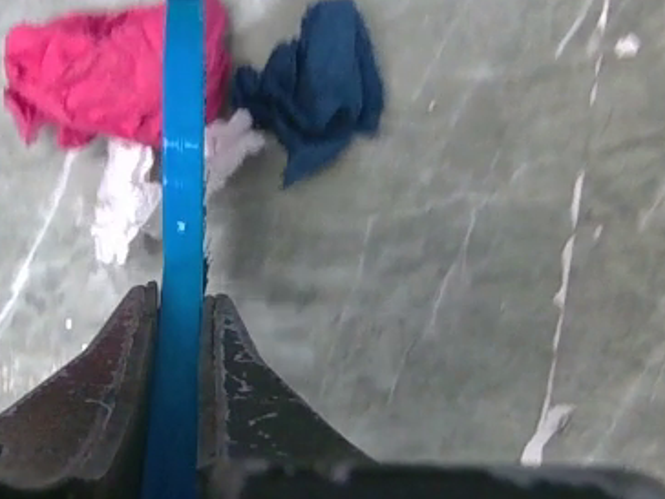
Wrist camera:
- The pink wad located at (x=94, y=79) vs the thin blue scraper located at (x=185, y=138), which is nearer the lens?
- The thin blue scraper is in front.
- Give me the range from the camera to point (x=656, y=147).
- About 10.8 inches from the camera.
- distance from camera to the white wad located at (x=126, y=196)?
- Maybe 9.9 inches.
- Give me the range from the camera to the grey-green table located at (x=581, y=375).
- It's about 11.0 inches away.
- how far between the pink wad located at (x=94, y=79) and the grey-green table located at (x=581, y=375)
- 7.4 inches or so.
